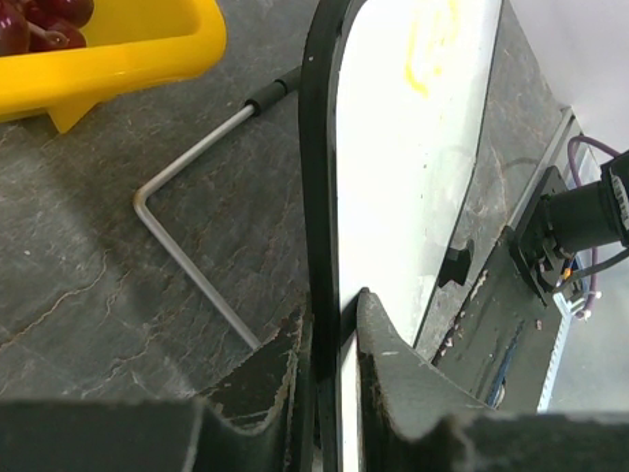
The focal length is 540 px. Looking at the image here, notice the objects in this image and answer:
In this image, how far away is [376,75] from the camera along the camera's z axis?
118mm

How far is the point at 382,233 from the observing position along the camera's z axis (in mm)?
154

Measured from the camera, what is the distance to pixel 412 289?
0.777ft

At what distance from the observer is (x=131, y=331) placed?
0.681 feet

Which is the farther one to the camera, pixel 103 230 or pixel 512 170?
pixel 512 170

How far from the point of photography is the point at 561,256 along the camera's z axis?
52.3 centimetres

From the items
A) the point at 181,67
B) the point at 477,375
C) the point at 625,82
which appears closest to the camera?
the point at 181,67

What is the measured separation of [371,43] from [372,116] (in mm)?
18

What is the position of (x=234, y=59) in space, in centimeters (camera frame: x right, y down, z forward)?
(-4.3, -9.5, 29.0)

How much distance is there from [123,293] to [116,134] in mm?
67

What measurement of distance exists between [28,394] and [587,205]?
0.485m

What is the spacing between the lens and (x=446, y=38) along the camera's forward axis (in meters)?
0.183

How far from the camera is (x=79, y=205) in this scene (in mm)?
207

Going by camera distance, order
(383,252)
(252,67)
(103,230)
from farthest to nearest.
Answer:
(252,67) > (103,230) > (383,252)

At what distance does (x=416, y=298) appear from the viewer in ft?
0.843

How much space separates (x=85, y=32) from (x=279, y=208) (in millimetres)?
118

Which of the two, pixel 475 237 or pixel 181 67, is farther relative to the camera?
pixel 475 237

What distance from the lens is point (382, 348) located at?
0.338 feet

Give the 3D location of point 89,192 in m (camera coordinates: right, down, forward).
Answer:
(-0.087, -0.017, 0.211)

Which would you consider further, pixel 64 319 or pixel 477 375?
pixel 477 375

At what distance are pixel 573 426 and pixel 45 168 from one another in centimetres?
20.7

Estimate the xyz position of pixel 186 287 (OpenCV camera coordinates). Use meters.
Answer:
(-0.054, 0.022, 0.230)

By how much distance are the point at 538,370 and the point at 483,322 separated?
0.088 meters
